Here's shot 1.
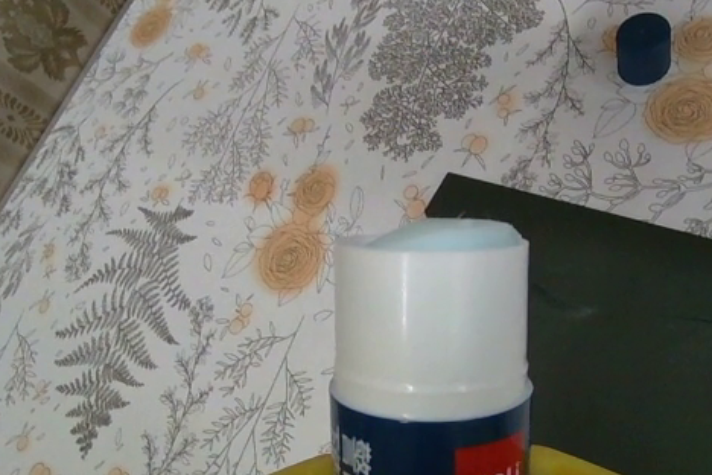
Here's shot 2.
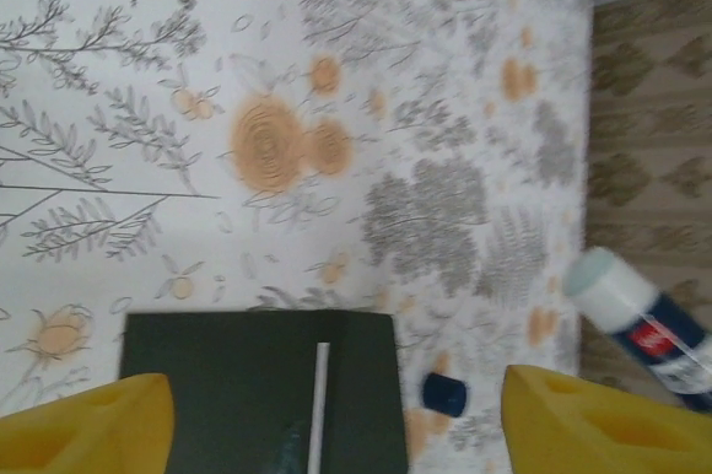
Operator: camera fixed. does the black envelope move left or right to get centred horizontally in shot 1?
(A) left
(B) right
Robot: (A)
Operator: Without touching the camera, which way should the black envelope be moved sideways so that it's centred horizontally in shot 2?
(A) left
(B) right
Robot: (B)
